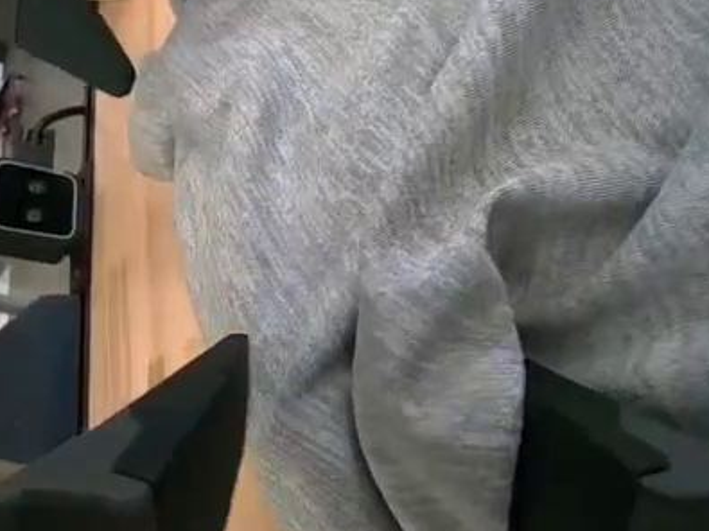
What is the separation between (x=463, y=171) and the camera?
0.11 m

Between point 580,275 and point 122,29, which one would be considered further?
point 122,29

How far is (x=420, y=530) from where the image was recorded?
0.297 ft

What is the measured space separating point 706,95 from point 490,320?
0.163 feet

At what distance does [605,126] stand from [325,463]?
7.5 cm

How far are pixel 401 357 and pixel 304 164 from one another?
0.191 feet

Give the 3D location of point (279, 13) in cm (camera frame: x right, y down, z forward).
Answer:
(-2.0, -6.7, 15.5)

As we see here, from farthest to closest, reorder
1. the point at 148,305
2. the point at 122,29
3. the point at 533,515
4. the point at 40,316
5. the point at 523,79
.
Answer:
the point at 40,316 → the point at 122,29 → the point at 148,305 → the point at 523,79 → the point at 533,515

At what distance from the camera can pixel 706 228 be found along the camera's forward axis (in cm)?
8.6

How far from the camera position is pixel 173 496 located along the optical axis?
0.06 m

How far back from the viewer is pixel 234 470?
0.09 meters

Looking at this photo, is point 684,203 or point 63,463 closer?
point 63,463

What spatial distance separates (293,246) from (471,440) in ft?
0.19

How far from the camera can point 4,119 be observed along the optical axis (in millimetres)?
3946

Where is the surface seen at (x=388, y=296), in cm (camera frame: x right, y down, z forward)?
(0.5, 0.5, 9.3)

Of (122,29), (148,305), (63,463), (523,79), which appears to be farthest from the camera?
(122,29)

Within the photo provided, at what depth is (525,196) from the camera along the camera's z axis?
9.9 cm

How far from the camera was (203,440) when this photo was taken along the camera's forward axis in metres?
0.07

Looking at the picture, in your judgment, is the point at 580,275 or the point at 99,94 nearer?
the point at 580,275

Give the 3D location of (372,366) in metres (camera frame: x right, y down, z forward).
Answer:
(0.003, 0.016, 0.094)

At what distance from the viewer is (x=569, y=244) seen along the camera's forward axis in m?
0.10

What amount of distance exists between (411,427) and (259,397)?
0.04 meters

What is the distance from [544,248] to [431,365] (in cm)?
2.9
